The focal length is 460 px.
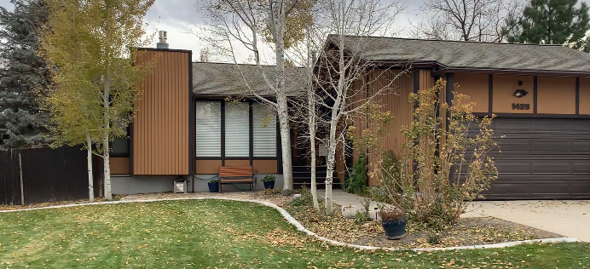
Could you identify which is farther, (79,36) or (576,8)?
(576,8)

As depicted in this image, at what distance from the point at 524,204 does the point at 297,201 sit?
18.2 feet

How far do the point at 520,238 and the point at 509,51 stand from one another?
29.2 ft

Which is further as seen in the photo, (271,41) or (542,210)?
(271,41)

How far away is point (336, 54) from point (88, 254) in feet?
24.2

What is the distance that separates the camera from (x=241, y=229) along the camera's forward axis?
8187 millimetres

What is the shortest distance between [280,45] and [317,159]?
496 centimetres

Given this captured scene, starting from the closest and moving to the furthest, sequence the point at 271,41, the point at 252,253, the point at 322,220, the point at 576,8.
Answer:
the point at 252,253 < the point at 322,220 < the point at 271,41 < the point at 576,8

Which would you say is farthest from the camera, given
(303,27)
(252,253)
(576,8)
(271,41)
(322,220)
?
(576,8)

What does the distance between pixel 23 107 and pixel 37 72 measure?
1.53m

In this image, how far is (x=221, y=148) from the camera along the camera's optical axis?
14.4m

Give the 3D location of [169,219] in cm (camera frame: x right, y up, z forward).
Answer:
(-249, -168, 909)

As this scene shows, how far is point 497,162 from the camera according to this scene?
464 inches

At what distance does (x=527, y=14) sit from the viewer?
911 inches

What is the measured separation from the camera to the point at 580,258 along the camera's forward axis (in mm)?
5655

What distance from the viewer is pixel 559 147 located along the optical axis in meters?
12.0

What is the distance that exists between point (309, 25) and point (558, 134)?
292 inches

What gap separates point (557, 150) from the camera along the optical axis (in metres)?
12.0

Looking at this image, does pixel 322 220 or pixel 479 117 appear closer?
pixel 322 220

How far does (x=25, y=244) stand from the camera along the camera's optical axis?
7.01m

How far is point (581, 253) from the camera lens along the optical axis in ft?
19.3

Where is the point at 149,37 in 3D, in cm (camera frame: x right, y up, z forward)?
(-400, 269, 1265)

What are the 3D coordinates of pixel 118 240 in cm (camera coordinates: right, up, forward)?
(-274, -165, 715)
